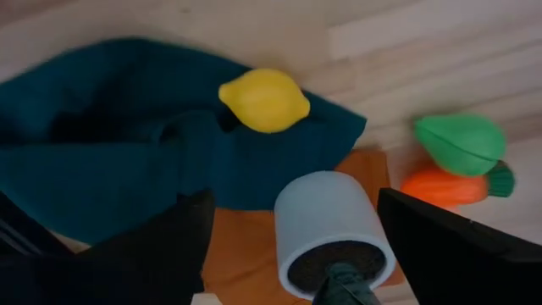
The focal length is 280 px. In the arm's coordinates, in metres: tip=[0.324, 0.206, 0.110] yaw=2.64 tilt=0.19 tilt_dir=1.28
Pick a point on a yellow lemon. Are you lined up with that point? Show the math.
Yellow lemon: pixel (264, 100)
Where the gripper would land: (283, 119)
Error right in the image ~ -0.013 m
Error up in the image ~ 0.013 m
Image right, in the arm's axes = (cos(yaw), sin(yaw)) = (cos(2.64), sin(2.64)) = (-0.877, 0.481)
Image up, in the arm's axes = (-sin(yaw), cos(yaw)) = (-0.481, -0.877)
Move = error right * image right + error up * image up = -0.013 * (-0.877, 0.481) + 0.013 * (-0.481, -0.877) = (0.005, -0.018) m
New position = tip + move = (0.324, 0.206) + (0.005, -0.018) = (0.329, 0.188) m
Distance to move = sqrt(0.005**2 + (-0.018)**2) = 0.019 m
Lined up (within 0.02 m)? 0.019 < 0.02, so yes
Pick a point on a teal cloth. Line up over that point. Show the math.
Teal cloth: pixel (101, 152)
Where the gripper would land: (283, 119)
Error right in the image ~ -0.127 m
Error up in the image ~ -0.022 m
Image right, in the arm's axes = (cos(yaw), sin(yaw)) = (cos(2.64), sin(2.64)) = (-0.877, 0.481)
Image up, in the arm's axes = (-sin(yaw), cos(yaw)) = (-0.481, -0.877)
Move = error right * image right + error up * image up = -0.127 * (-0.877, 0.481) + (-0.022) * (-0.481, -0.877) = (0.122, -0.042) m
New position = tip + move = (0.324, 0.206) + (0.122, -0.042) = (0.446, 0.164) m
Distance to move = sqrt(0.122**2 + (-0.042)**2) = 0.129 m
Lined up before moving (within 0.02 m)? 0.129 >= 0.02, so no
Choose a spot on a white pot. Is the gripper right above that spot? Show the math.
White pot: pixel (334, 229)
Where the gripper would land: (283, 119)
Error right in the image ~ 0.034 m
Error up in the image ~ -0.071 m
Image right, in the arm's axes = (cos(yaw), sin(yaw)) = (cos(2.64), sin(2.64)) = (-0.877, 0.481)
Image up, in the arm's axes = (-sin(yaw), cos(yaw)) = (-0.481, -0.877)
Move = error right * image right + error up * image up = 0.034 * (-0.877, 0.481) + (-0.071) * (-0.481, -0.877) = (0.004, 0.079) m
New position = tip + move = (0.324, 0.206) + (0.004, 0.079) = (0.328, 0.285) m
Distance to move = sqrt(0.004**2 + 0.079**2) = 0.079 m
Lined up (within 0.02 m)? 0.079 >= 0.02, so no
